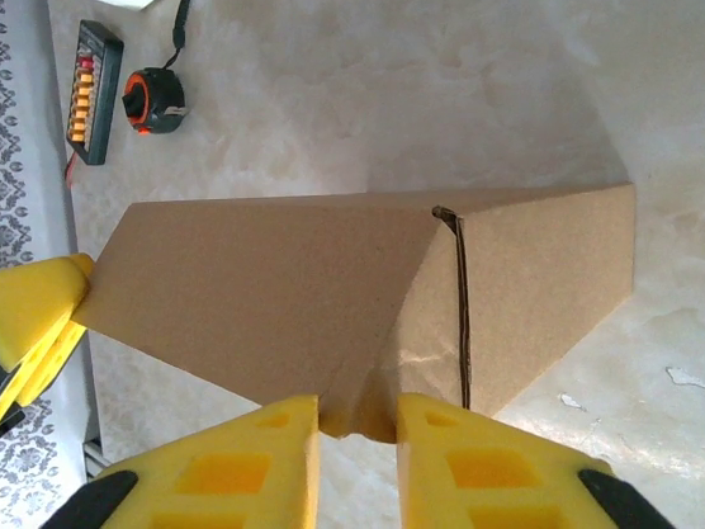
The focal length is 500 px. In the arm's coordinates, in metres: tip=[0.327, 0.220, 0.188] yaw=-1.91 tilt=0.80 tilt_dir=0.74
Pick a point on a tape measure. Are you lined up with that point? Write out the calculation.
Tape measure: at (154, 102)
Going straight down, the gripper lands at: (359, 418)
Error right in the image ≈ -0.354 m
Error up in the image ≈ 0.108 m
Image right, in the arm's axes = (cos(yaw), sin(yaw)) = (cos(-1.91), sin(-1.91)) = (-0.333, -0.943)
Image up, in the arm's axes = (-sin(yaw), cos(yaw)) = (0.943, -0.333)
Move = error right · image right + error up · image up = -0.354 · (-0.333, -0.943) + 0.108 · (0.943, -0.333) = (0.220, 0.298) m
New position = tip + move = (0.327, 0.220) + (0.220, 0.298) = (0.547, 0.518) m
Length of the move = √(0.220² + 0.298²) = 0.370 m
Lined up (within 0.02 m)? 0.370 ≥ 0.02, so no
